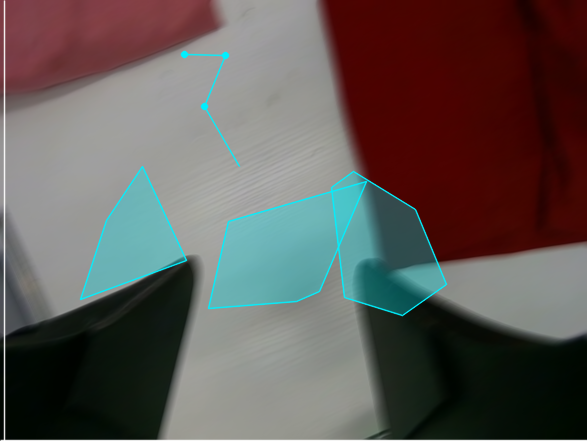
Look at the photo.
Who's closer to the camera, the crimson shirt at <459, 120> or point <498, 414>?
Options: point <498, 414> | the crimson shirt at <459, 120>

point <498, 414>

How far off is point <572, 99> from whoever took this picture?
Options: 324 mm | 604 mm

324 mm

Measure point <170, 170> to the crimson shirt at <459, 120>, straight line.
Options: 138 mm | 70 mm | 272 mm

272 mm

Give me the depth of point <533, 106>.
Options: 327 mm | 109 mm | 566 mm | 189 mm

327 mm

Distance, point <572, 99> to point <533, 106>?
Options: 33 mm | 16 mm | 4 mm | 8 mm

33 mm

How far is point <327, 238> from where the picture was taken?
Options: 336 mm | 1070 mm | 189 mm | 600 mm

336 mm

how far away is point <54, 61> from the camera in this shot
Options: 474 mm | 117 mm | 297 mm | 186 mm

297 mm

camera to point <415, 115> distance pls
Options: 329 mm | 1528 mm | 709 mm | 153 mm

329 mm

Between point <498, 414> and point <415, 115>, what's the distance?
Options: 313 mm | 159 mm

313 mm

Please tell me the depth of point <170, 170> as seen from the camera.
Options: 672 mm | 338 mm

338 mm

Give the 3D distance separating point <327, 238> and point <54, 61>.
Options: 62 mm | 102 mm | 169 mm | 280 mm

280 mm

